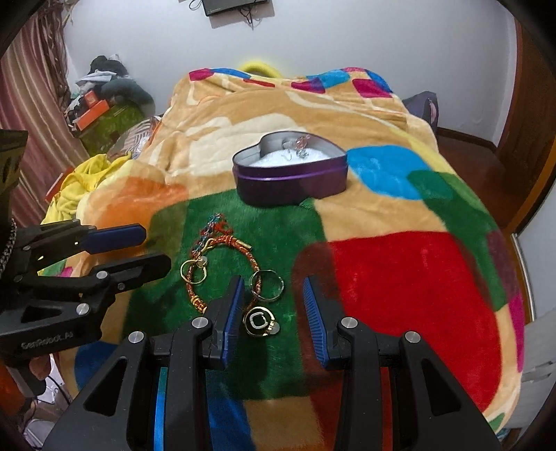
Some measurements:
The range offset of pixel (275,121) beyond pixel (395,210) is 145 mm.
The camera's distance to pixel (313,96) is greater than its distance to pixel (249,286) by 209 mm.
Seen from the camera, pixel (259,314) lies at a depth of 121 mm.
